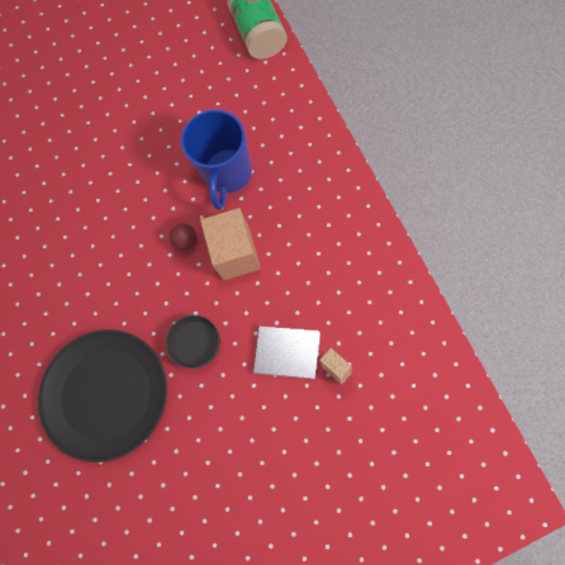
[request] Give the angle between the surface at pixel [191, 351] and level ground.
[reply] Approx. 0 degrees.
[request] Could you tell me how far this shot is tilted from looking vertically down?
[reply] Approx. 16 degrees.
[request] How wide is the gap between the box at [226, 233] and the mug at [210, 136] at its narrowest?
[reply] Approx. 1.9 centimetres.
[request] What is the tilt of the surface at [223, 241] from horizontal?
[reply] Approx. 0 degrees.
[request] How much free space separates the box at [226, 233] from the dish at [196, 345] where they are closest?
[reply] Approx. 6.6 centimetres.
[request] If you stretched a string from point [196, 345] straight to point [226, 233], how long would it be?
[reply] Approx. 17.5 centimetres.
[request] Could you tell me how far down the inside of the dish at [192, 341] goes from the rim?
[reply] Approx. 2.1 centimetres.
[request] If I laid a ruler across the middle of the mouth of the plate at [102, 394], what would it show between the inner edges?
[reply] Approx. 18.4 centimetres.
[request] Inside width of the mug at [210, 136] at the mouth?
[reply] Approx. 8.6 centimetres.
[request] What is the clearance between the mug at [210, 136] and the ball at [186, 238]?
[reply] Approx. 4.9 centimetres.
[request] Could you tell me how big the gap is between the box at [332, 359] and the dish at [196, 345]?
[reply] Approx. 15.4 centimetres.
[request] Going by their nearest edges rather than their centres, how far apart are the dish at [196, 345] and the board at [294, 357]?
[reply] Approx. 5.4 centimetres.
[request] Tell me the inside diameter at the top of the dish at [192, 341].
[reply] Approx. 7.6 centimetres.
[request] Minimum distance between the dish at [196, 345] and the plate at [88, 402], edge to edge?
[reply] Approx. 1.7 centimetres.
